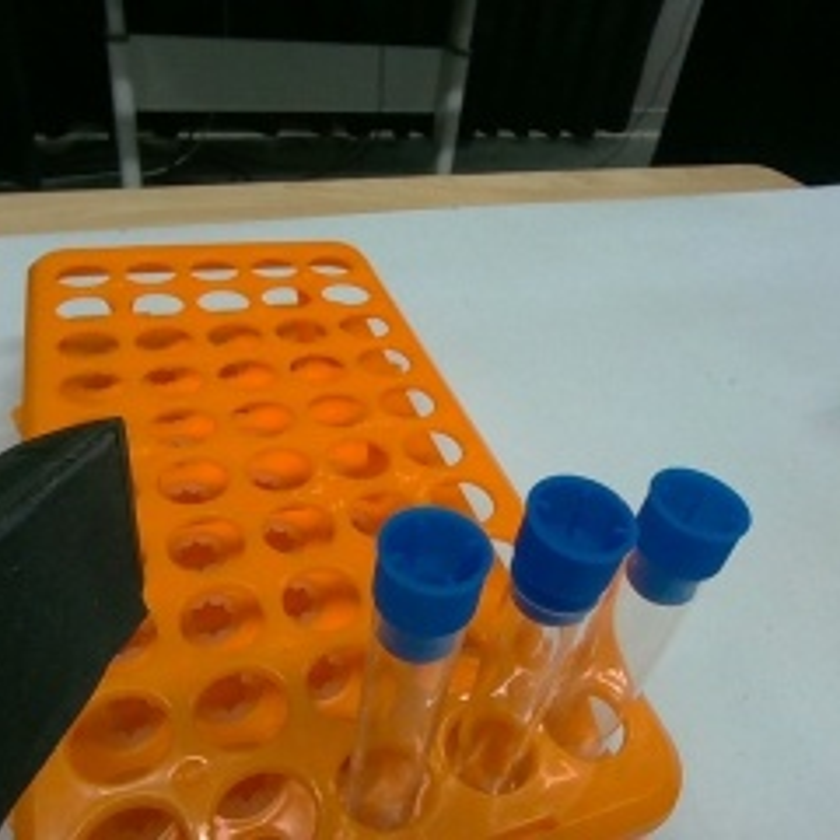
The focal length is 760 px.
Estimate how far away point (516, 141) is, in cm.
253.9
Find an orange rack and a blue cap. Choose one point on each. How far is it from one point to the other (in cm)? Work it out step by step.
Orange rack: at (239, 344), depth ≈ 25.7 cm
Blue cap: at (579, 530), depth ≈ 11.2 cm
Offset across the image ≈ 9.7 cm
Depth offset = 25.7 - 11.2 = 14.5 cm
Straight-line distance = sqrt(offset across the image^2 + depth offset^2) = sqrt(9.7^2 + 14.5^2) = 17.4 cm
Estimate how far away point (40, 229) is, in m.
0.420
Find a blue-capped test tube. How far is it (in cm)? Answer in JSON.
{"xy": [698, 516], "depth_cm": 12.1}
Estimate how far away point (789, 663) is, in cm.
24.3
